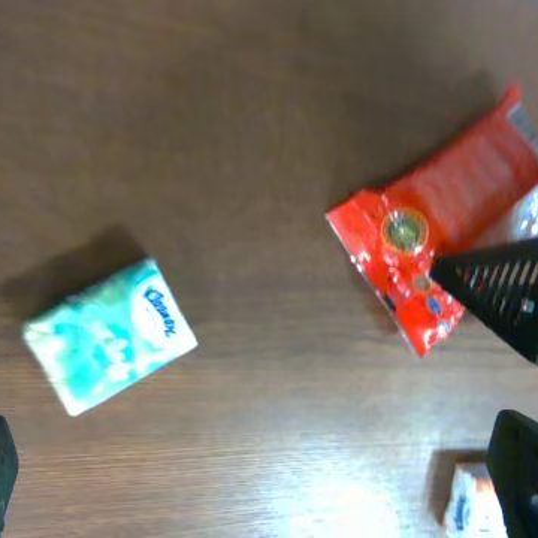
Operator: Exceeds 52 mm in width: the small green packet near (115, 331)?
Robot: yes
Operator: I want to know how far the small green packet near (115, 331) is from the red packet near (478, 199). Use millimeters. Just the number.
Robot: 231
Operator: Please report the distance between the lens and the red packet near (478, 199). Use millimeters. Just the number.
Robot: 302
